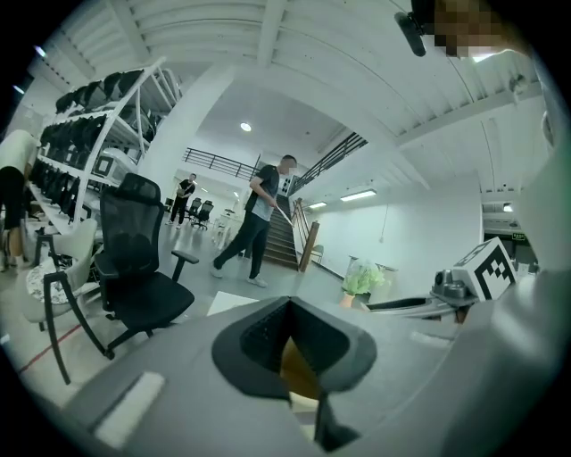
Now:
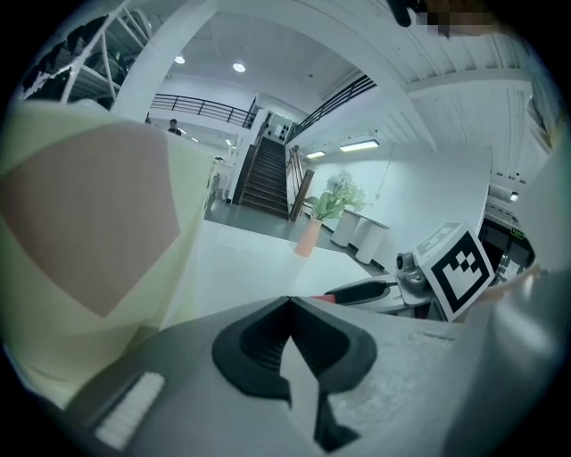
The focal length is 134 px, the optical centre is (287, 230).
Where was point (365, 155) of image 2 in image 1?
[364, 203]
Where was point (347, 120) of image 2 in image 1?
[345, 174]
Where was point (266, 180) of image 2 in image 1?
[273, 232]
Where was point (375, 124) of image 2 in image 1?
[370, 175]
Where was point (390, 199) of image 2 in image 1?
[393, 241]
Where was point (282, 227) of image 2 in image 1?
[292, 277]
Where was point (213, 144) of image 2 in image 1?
[222, 196]
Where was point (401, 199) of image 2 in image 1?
[404, 240]
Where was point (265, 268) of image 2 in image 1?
hidden
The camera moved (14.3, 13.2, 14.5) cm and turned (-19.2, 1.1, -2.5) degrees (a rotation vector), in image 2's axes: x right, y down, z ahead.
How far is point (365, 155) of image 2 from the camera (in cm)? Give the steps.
Match in image 1: (364, 203)
Lens distortion: too large to triangulate
Depth by eye ≈ 281.2 cm
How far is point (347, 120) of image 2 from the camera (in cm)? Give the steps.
Match in image 1: (345, 174)
Lens distortion: too large to triangulate
Depth by eye ≈ 208.5 cm
